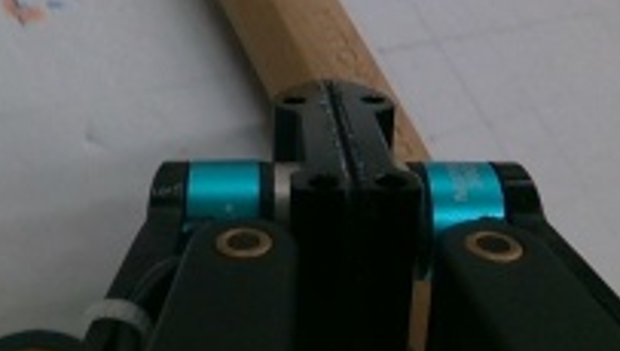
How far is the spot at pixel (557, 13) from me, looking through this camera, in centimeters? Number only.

20.3

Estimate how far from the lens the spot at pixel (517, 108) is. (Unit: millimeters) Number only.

171

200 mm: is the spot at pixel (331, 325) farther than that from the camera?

nope

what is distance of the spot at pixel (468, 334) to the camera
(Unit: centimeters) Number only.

6.7

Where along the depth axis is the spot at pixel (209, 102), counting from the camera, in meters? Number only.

0.125

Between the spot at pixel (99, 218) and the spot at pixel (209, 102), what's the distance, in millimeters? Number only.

33

